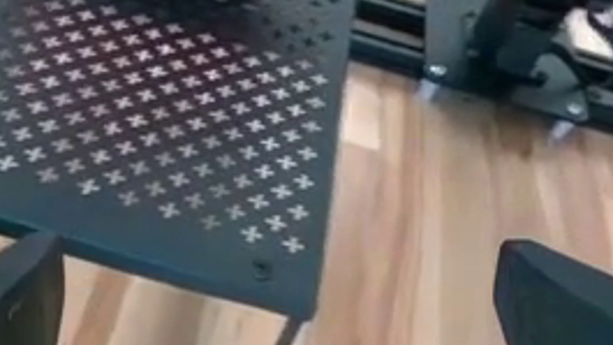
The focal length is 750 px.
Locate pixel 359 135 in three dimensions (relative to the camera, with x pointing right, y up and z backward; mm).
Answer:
(36, 26, -539)

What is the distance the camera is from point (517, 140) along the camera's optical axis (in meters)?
0.584

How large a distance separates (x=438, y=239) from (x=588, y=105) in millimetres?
194

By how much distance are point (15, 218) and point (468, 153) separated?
37.5 cm

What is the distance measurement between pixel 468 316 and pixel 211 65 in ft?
0.757

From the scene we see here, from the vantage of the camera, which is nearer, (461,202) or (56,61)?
(56,61)

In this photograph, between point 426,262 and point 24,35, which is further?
point 426,262

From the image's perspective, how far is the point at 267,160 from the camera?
307 mm

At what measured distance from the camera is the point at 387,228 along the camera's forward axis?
0.489 meters

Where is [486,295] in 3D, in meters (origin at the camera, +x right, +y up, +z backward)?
(0.109, -0.075, -0.477)

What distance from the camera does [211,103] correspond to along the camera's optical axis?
0.320 m

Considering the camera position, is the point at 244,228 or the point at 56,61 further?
the point at 56,61

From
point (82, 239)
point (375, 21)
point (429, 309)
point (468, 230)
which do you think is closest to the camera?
point (82, 239)

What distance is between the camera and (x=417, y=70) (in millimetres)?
591

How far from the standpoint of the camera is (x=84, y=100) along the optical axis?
11.75 inches

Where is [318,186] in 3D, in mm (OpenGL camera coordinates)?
(4, -6, -307)

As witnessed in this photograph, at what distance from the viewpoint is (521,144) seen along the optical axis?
1.907 ft

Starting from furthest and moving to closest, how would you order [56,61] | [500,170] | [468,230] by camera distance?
[500,170]
[468,230]
[56,61]

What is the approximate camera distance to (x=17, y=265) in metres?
0.092

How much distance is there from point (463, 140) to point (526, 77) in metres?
0.079

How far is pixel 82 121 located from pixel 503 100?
1.247 feet

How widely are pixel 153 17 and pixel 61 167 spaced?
0.100 m

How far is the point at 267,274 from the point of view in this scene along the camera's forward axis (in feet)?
0.892
